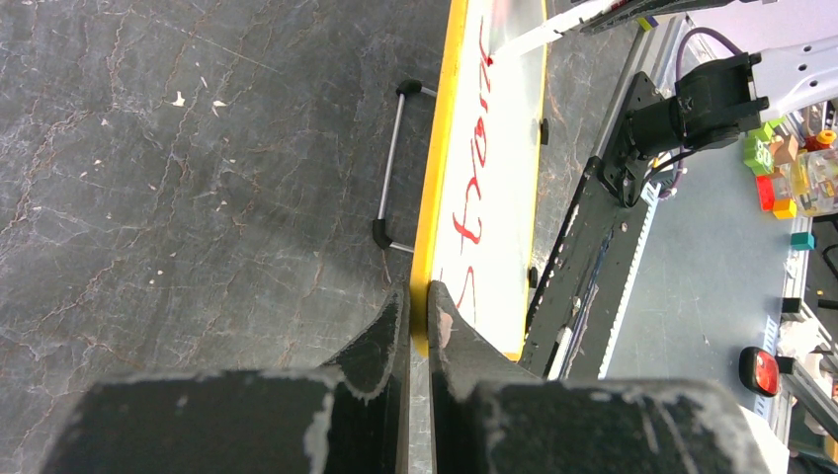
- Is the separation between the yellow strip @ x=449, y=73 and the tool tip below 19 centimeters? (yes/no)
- yes
